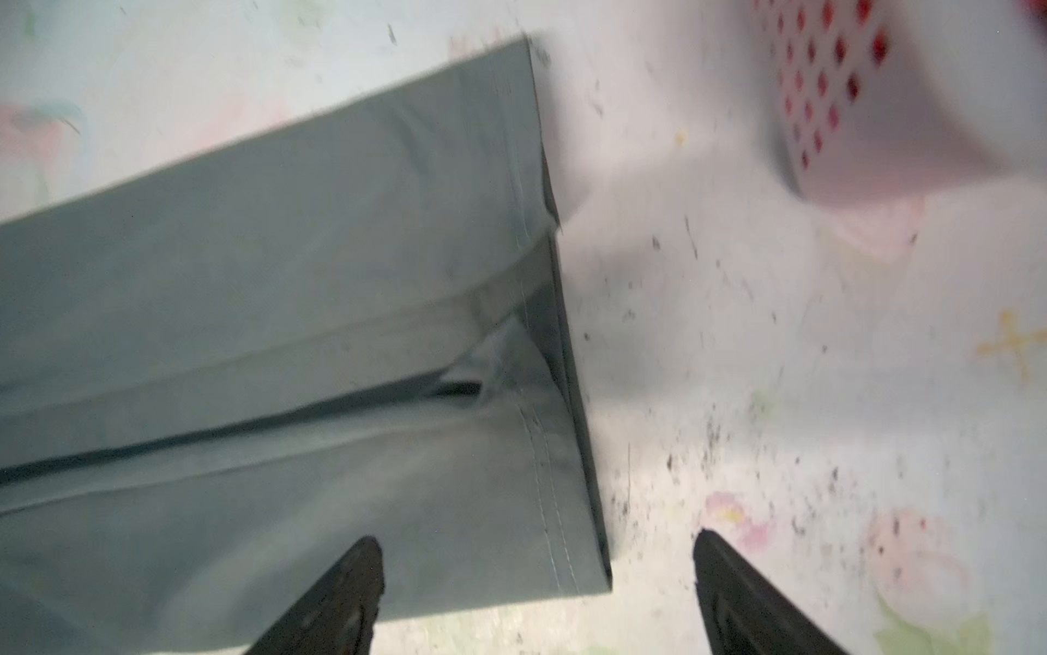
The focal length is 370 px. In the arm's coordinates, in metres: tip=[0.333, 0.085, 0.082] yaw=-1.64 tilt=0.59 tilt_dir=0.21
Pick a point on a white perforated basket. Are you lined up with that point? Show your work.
White perforated basket: pixel (850, 142)
Going straight down, the gripper lands at: (556, 480)
Error right in the image ~ 0.094 m
Error up in the image ~ 0.107 m
Image right, in the arm's axes = (cos(yaw), sin(yaw)) = (cos(-1.64), sin(-1.64)) = (-0.069, -0.998)
Image up, in the arm's axes = (-sin(yaw), cos(yaw)) = (0.998, -0.069)
Move = error right * image right + error up * image up = 0.094 * (-0.069, -0.998) + 0.107 * (0.998, -0.069) = (0.100, -0.101) m
Target = tip + move = (0.333, 0.085) + (0.100, -0.101) = (0.433, -0.016) m
Distance to move = sqrt(0.100**2 + (-0.101)**2) = 0.142 m
Lined up (within 0.02 m)? 0.142 >= 0.02, so no
